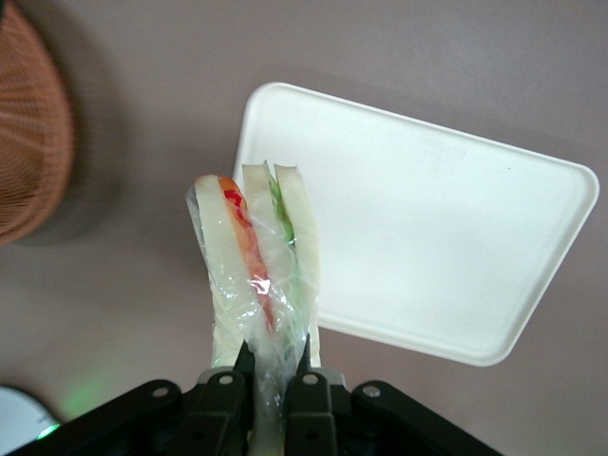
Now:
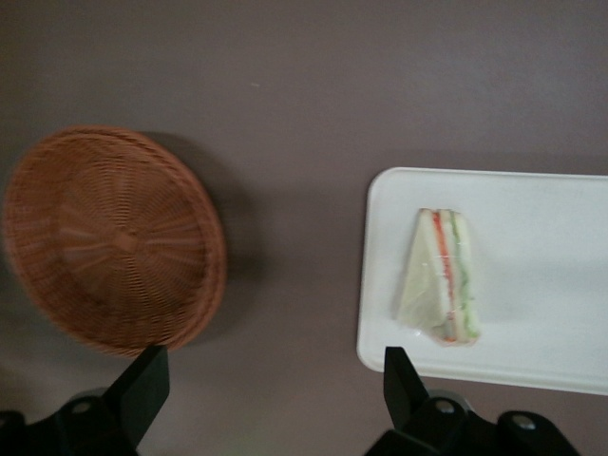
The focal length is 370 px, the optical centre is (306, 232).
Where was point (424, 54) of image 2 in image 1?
out of view
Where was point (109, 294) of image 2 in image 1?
out of view
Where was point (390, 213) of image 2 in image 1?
[271, 135]
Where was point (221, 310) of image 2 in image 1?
[76, 211]
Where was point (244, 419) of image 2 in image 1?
[94, 332]
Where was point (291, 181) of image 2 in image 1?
[166, 76]
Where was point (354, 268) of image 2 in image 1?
hidden
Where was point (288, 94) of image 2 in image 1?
out of view
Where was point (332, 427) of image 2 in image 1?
[186, 353]
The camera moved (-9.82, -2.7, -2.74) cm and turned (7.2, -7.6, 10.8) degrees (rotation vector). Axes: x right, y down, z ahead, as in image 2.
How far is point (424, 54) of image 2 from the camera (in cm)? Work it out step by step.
Match in image 1: out of view, so can't triangulate
Depth ≈ 38.6 cm
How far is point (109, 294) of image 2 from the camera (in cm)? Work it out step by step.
Match in image 1: out of view, so can't triangulate
Depth ≈ 51.3 cm
